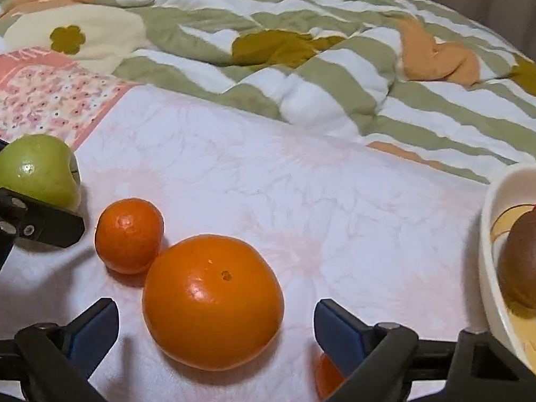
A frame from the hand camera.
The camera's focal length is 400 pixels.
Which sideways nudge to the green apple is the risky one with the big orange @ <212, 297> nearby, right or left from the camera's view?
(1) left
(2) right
2
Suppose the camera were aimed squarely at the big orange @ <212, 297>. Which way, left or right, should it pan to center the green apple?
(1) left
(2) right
1
